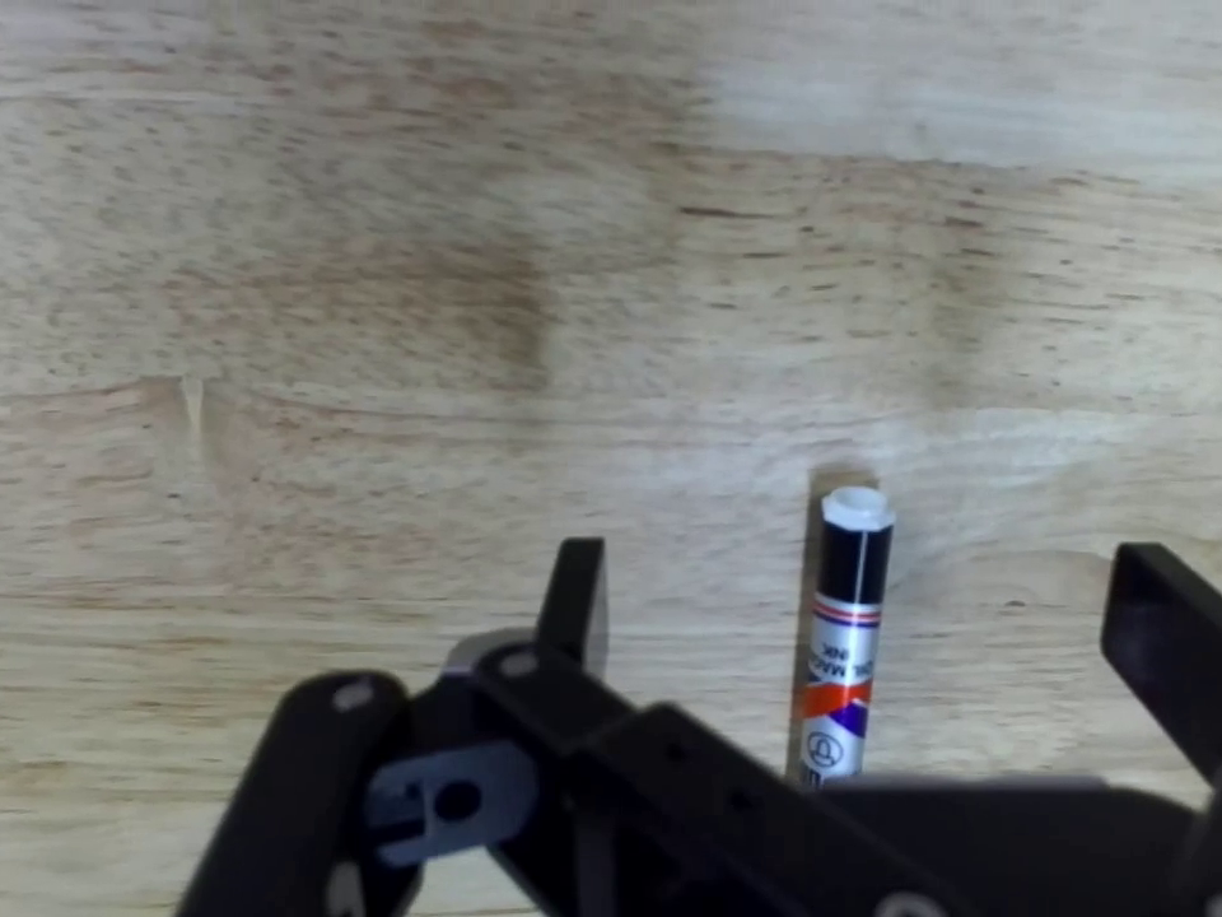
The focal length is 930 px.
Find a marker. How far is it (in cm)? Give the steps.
Position in the image: (854, 545)
Opposite edges: (812, 634), (876, 640)
Size in the image = sqrt((876 - 812)^2 + (640 - 634)^2) = 64 px
Actual size: about 1.4 cm
Depth = focal length * actual size / size in the image = 930 * 1.4 / 64 = 20.3 cm
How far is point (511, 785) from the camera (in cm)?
11.5
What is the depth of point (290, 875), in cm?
8.2
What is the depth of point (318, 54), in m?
0.171
